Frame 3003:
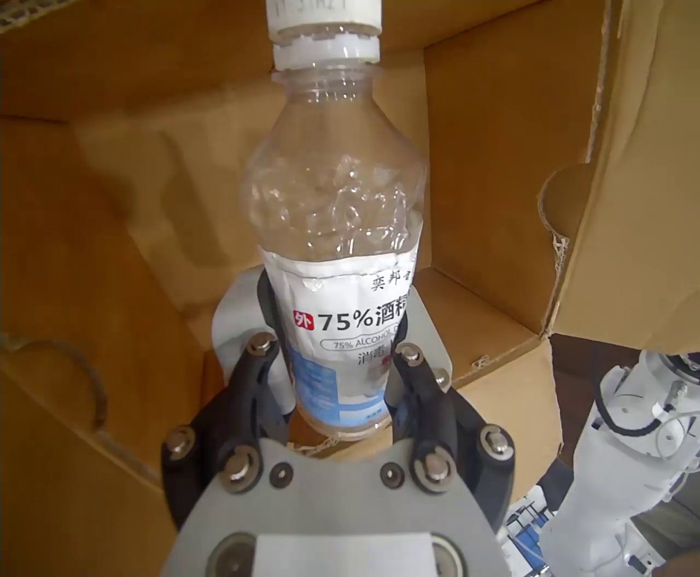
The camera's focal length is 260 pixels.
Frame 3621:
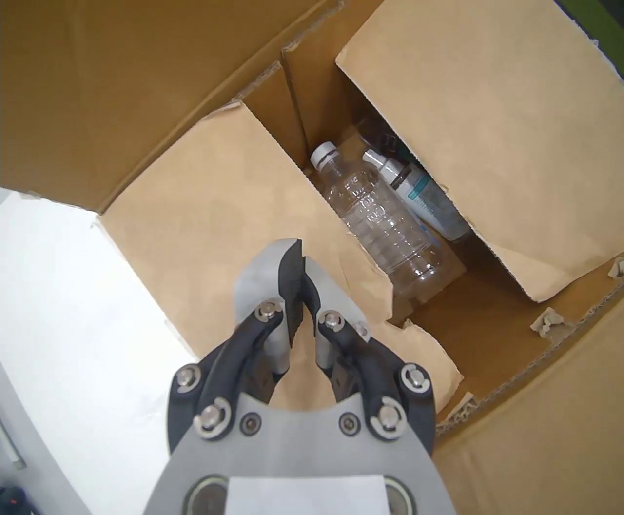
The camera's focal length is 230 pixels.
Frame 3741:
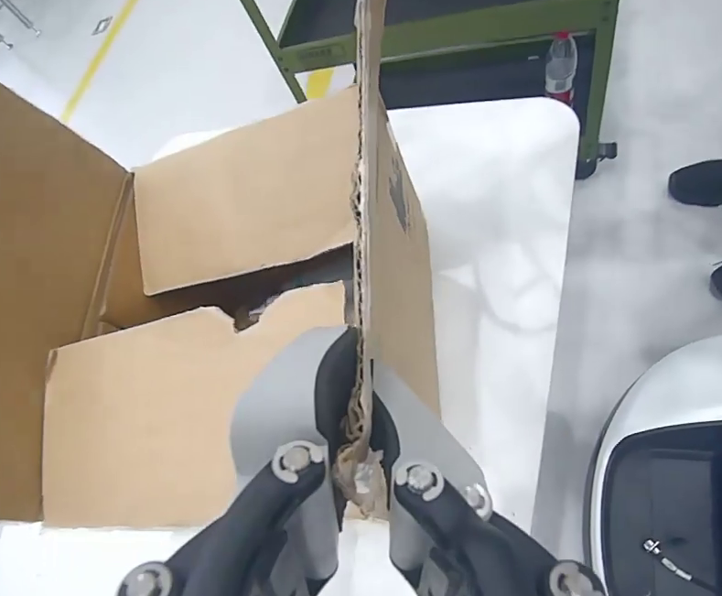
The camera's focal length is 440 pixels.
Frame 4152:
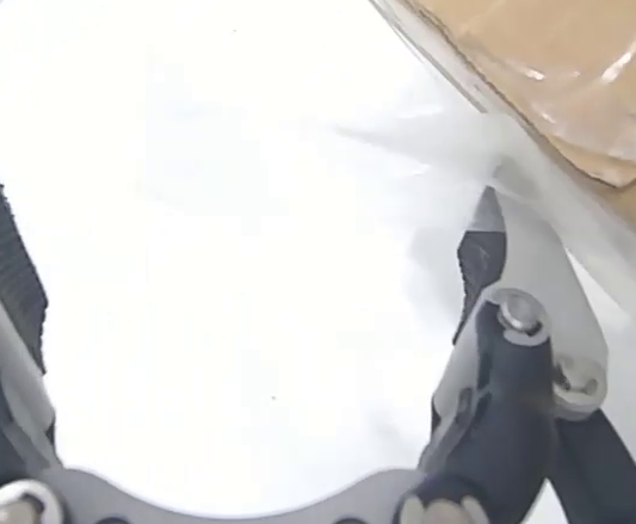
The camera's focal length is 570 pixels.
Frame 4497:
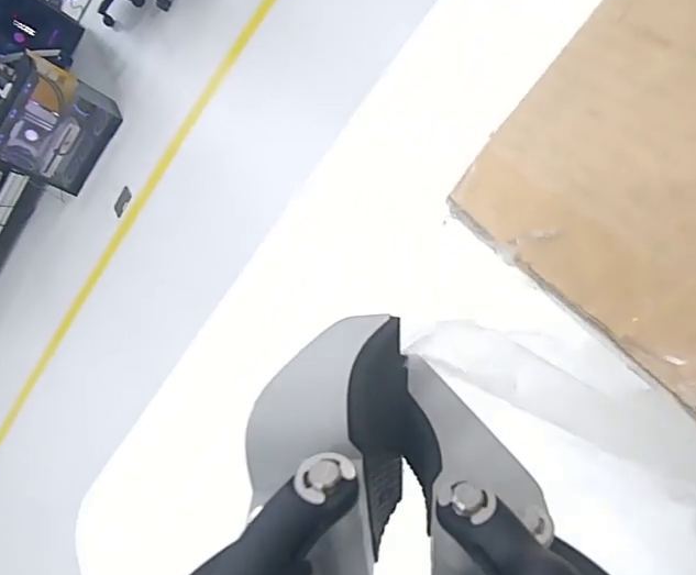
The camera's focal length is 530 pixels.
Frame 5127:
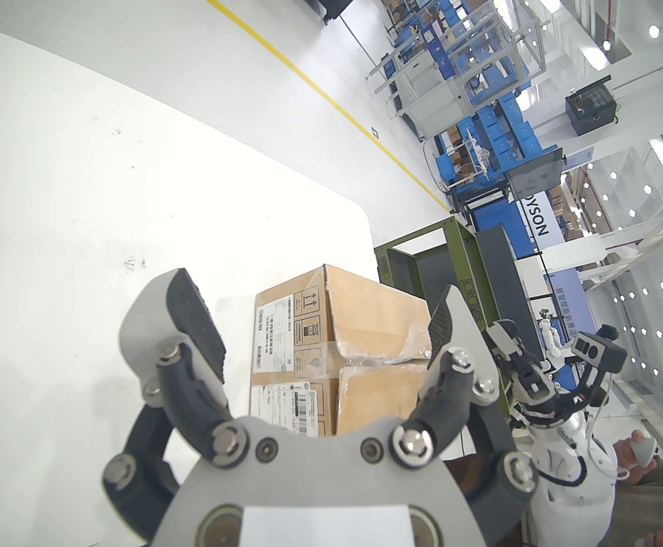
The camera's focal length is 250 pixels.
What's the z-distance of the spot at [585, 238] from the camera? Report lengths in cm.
433

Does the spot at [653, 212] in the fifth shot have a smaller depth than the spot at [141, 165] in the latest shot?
yes

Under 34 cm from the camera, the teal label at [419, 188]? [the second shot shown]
yes

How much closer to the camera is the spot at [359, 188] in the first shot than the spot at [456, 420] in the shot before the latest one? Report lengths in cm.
3

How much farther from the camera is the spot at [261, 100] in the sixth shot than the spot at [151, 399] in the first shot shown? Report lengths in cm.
142

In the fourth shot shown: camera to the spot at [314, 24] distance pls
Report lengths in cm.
30

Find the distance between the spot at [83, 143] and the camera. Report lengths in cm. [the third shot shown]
35

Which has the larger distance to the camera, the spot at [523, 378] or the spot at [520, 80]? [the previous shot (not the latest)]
spot at [520, 80]

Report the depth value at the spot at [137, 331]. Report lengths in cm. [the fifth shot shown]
195

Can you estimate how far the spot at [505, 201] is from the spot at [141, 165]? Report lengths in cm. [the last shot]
573

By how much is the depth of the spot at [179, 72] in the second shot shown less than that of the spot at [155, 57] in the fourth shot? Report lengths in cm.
23

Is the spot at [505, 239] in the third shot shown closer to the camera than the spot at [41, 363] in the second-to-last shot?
yes

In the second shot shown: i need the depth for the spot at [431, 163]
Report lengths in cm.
16

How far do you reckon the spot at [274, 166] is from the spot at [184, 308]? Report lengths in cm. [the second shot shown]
10

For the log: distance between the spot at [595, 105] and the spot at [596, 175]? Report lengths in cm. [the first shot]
4

